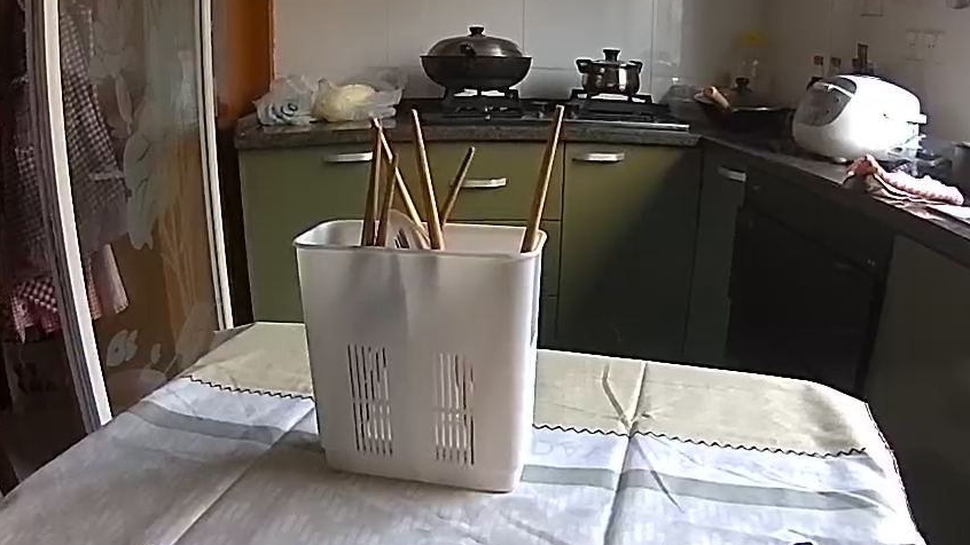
Do you know how wide the white utensil holder at (420, 339) is? [meters] No need to be exact. Reply in plain English. The white utensil holder at (420, 339): about 0.14 meters.
Given the white utensil holder at (420, 339) and the rice cooker at (847, 117), return the one closer to the camera. Reply in plain English. The white utensil holder is nearer.
What's the straight distance from the white utensil holder at (420, 339) over to the rice cooker at (847, 117)? [meters] No need to be exact. Reply in plain English. About 1.42 meters.
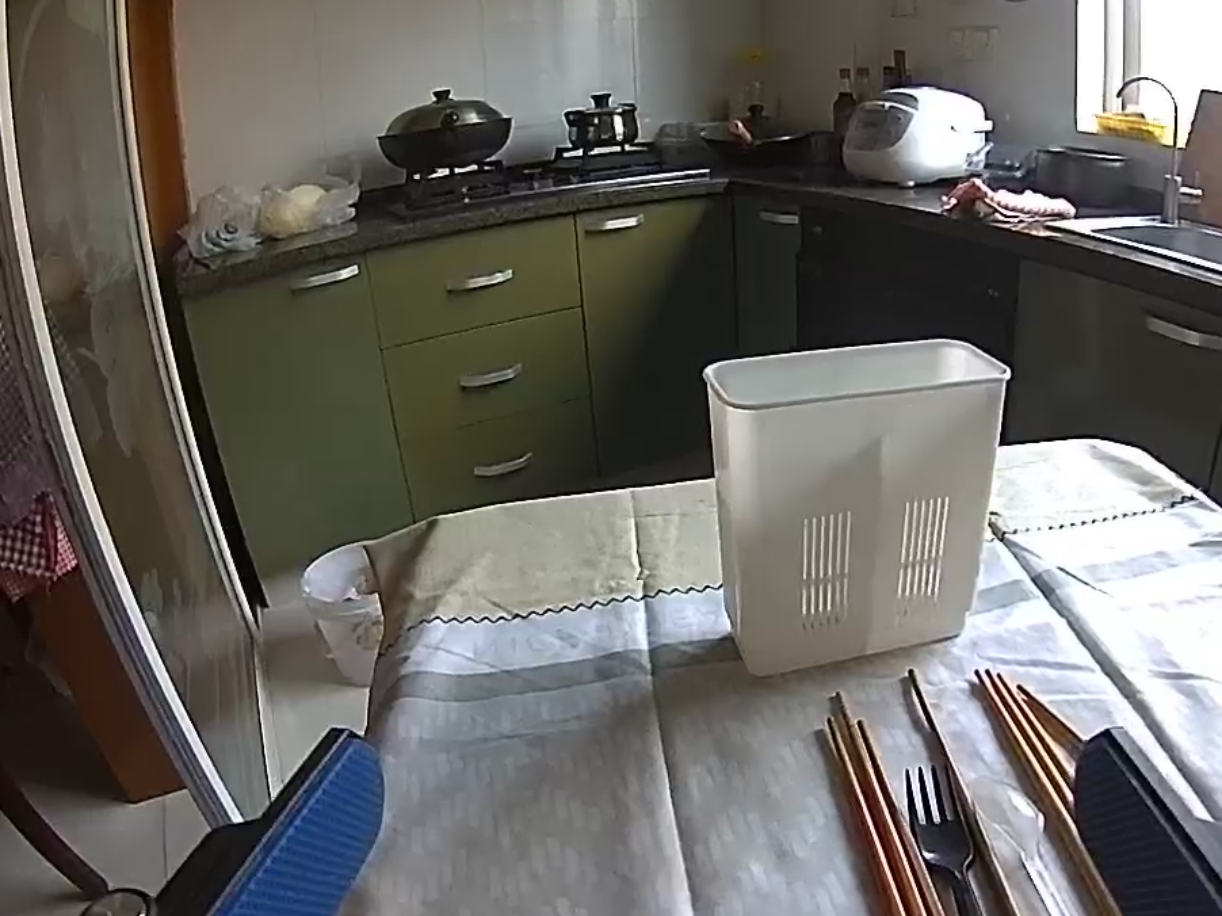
Do you know how wide the white plastic utensil bin at (856, 460) is? [meters] No need to be exact. Reply in plain English. The white plastic utensil bin at (856, 460): about 0.14 meters.
What's the straight distance from the white plastic utensil bin at (856, 460) over to the black fork at (939, 827)? [meters] No need to be exact. Reply in plain English. About 0.17 meters.
